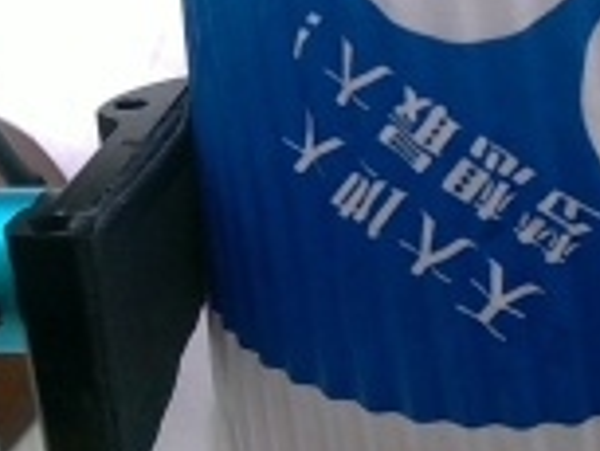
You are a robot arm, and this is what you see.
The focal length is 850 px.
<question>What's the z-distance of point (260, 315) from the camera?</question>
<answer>Looks like 8.0 centimeters.</answer>
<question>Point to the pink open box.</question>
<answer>I can't find the pink open box in this picture.</answer>
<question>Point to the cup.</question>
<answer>(488, 111)</answer>
